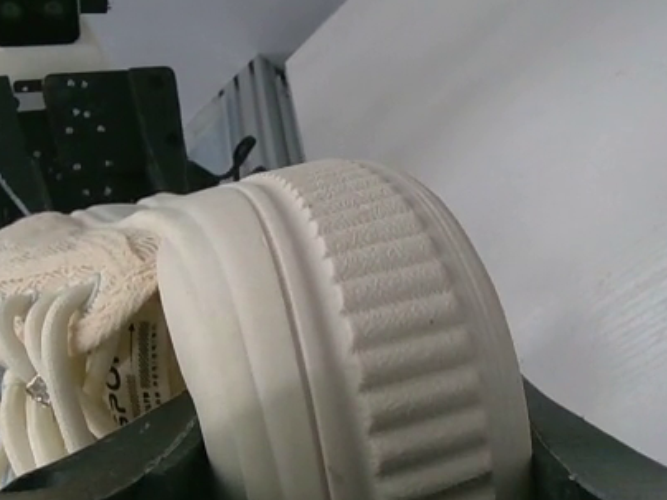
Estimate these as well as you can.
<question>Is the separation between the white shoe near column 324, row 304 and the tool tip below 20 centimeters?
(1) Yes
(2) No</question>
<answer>1</answer>
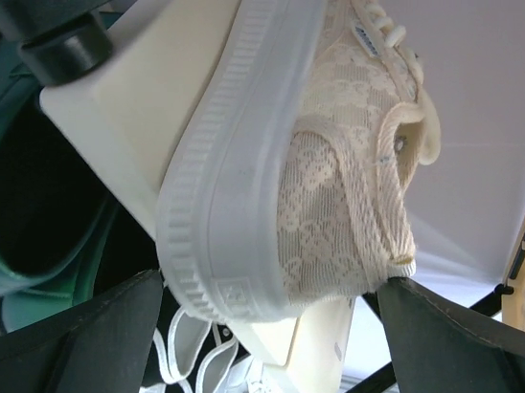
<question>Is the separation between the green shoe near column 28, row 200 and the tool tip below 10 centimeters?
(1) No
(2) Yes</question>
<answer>1</answer>
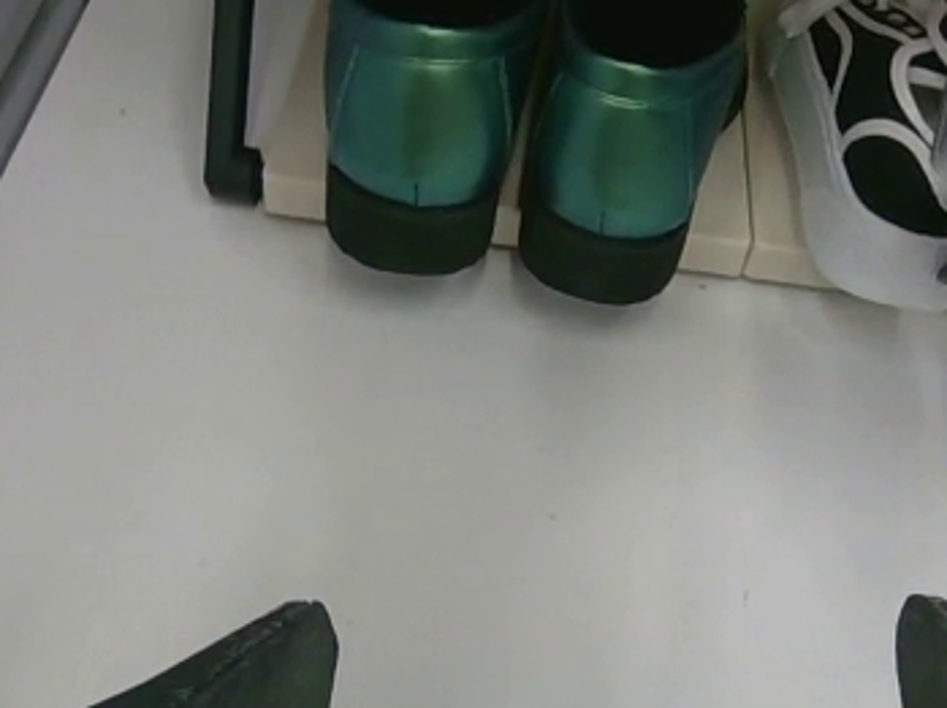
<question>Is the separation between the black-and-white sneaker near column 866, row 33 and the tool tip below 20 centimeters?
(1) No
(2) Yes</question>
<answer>1</answer>
